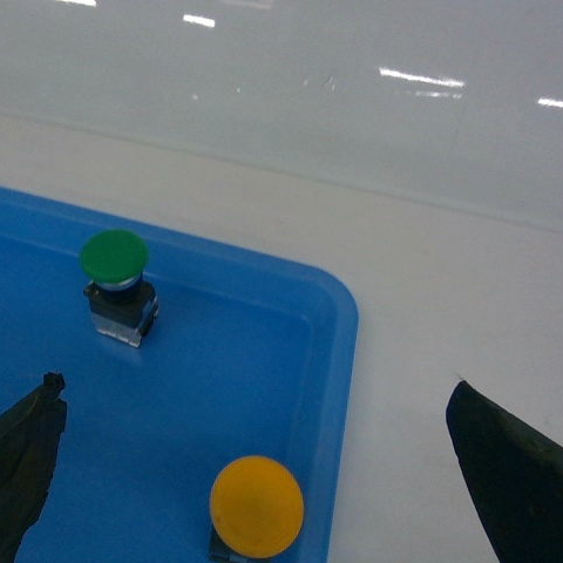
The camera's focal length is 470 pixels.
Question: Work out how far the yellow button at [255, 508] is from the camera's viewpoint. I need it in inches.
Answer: ~7.7 inches.

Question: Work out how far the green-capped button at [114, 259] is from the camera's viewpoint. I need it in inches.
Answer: ~10.7 inches.

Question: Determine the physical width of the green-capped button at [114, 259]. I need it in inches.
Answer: ~1.6 inches.

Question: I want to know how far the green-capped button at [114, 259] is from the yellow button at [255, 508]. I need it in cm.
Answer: ~15.1 centimeters.

